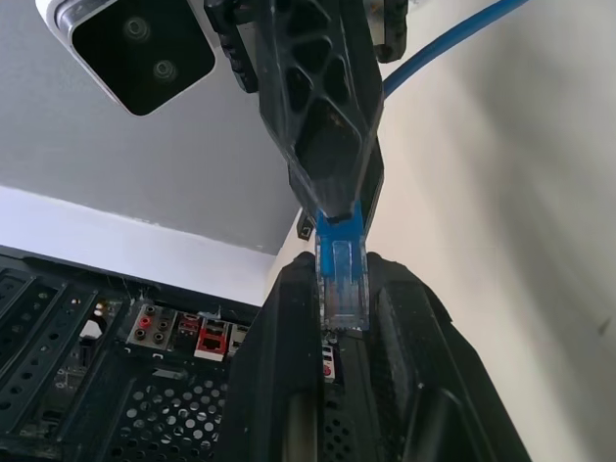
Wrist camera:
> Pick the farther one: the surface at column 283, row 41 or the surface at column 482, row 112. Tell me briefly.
Probably the surface at column 482, row 112.
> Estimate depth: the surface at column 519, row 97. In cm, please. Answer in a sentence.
The camera is 20.8 cm from the surface at column 519, row 97.
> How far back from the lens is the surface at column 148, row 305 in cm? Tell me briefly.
Approximately 29.4 cm.
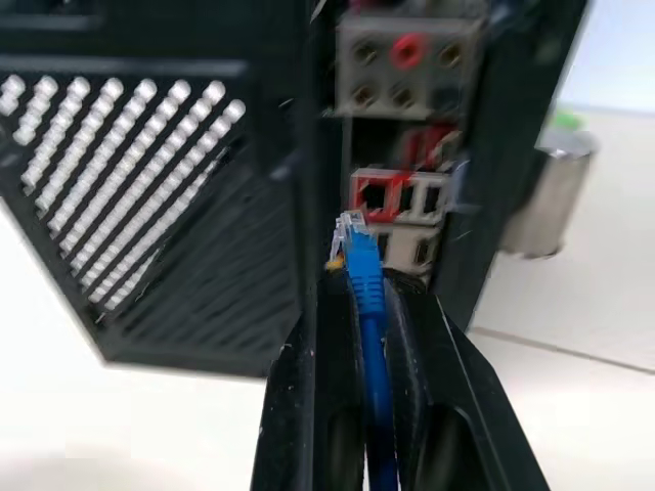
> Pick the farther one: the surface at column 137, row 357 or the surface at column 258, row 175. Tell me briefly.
Probably the surface at column 137, row 357.
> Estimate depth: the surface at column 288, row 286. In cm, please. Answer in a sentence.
The camera is 17.9 cm from the surface at column 288, row 286.
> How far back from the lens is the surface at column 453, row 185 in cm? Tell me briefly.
Approximately 14.2 cm.
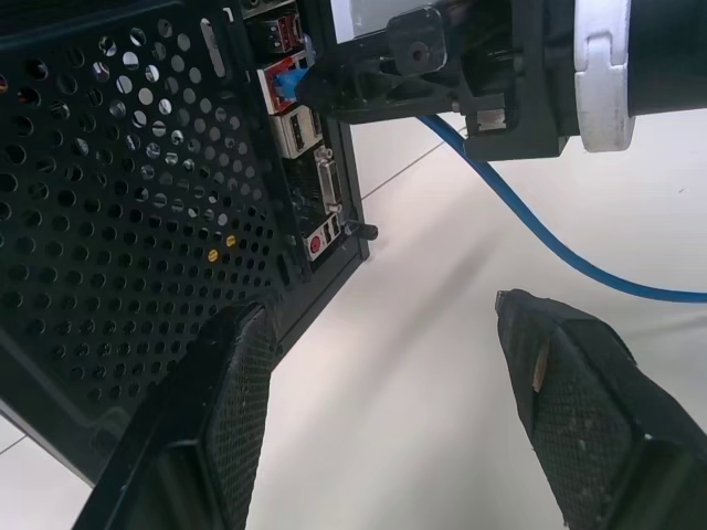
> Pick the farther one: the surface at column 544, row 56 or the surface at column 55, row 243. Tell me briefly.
Probably the surface at column 55, row 243.
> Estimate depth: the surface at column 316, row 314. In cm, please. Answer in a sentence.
The camera is 25.5 cm from the surface at column 316, row 314.
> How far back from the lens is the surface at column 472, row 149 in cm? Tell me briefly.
Approximately 13.6 cm.
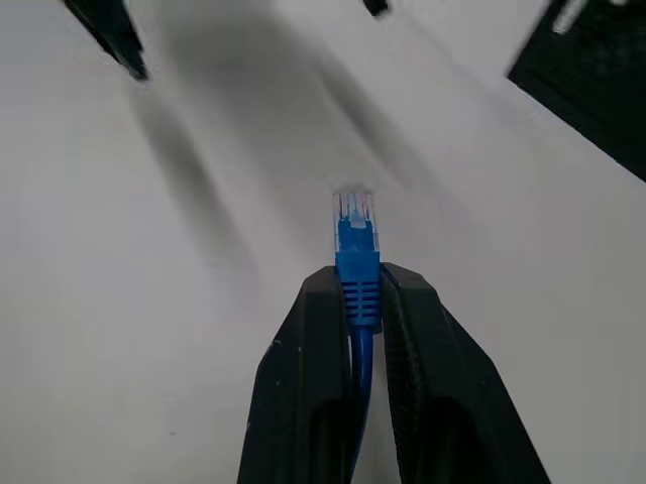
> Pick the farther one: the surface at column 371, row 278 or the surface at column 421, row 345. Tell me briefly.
Probably the surface at column 371, row 278.
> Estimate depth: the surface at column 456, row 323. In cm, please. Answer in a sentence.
The camera is 7.1 cm from the surface at column 456, row 323.
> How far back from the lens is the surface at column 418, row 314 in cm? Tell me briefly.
Approximately 7.2 cm.
